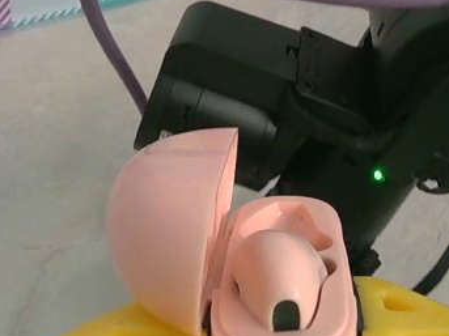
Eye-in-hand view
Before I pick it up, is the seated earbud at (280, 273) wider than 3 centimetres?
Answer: no
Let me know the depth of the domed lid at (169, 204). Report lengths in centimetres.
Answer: 6.9 centimetres
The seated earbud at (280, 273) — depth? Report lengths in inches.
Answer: 2.6 inches
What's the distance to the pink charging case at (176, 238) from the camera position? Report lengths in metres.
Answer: 0.067 metres
